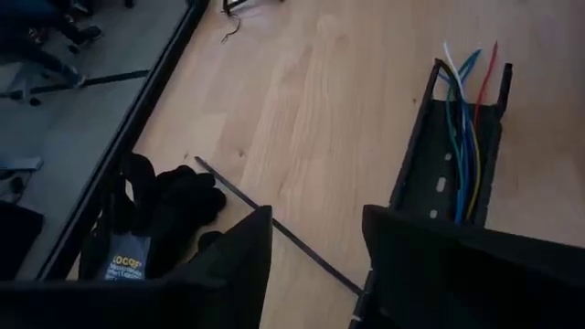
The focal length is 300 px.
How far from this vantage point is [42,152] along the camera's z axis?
2.05 meters

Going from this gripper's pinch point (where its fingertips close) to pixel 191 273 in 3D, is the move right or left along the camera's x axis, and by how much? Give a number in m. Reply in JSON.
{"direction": "left", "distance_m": 0.030}

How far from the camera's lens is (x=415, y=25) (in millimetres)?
320

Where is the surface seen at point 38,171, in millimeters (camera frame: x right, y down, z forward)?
(-1699, 27, 1942)

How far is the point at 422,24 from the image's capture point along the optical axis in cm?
31.6

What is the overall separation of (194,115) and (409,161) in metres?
0.26

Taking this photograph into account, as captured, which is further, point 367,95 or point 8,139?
point 8,139

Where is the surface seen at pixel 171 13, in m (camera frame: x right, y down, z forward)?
(-1.053, -1.315, 2.504)

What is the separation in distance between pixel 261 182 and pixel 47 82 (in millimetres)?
3280

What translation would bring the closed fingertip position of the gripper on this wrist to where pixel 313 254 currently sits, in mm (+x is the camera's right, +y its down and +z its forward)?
(4, 48, 120)

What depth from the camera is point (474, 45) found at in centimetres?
28.0

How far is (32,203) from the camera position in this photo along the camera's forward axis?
1.78 m

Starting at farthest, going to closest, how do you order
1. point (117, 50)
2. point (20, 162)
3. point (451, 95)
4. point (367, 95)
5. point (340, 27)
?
1. point (117, 50)
2. point (20, 162)
3. point (340, 27)
4. point (367, 95)
5. point (451, 95)

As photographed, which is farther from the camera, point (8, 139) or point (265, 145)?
point (8, 139)

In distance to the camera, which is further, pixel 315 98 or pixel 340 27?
pixel 340 27

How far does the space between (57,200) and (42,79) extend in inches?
66.22

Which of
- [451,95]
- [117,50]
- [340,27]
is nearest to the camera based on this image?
[451,95]

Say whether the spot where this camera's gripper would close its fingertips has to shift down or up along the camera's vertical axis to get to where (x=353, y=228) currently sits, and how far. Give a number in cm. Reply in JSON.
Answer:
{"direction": "down", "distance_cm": 2.8}

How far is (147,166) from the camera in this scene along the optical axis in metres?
0.26

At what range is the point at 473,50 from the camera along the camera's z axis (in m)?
0.28

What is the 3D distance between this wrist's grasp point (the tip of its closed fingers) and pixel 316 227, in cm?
13.4

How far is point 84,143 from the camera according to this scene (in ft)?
6.35

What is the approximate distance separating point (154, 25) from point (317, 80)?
2.72 m

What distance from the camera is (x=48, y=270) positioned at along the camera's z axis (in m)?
0.29

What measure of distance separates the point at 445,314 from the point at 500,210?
180 mm

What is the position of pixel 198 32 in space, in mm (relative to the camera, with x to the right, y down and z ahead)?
(-152, -213, 465)

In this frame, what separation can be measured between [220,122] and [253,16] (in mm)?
197
